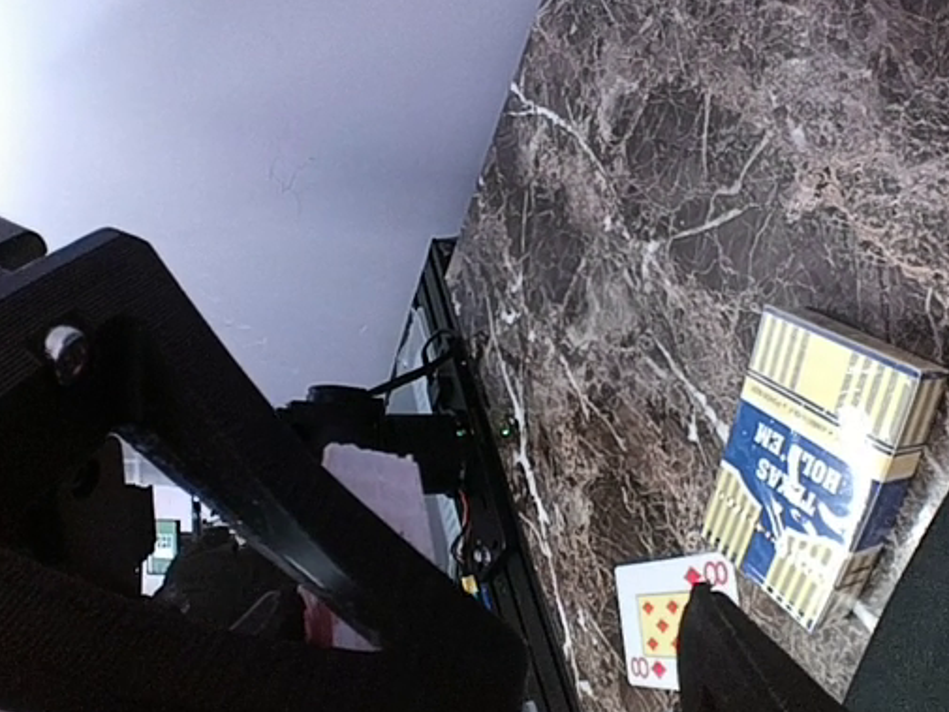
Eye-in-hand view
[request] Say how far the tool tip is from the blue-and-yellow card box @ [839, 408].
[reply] From the fingertips, the distance to the blue-and-yellow card box @ [839, 408] comes to 5.1 in.
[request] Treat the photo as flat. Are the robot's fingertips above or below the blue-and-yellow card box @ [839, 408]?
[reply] The robot's fingertips appear below the blue-and-yellow card box @ [839, 408] in the photo.
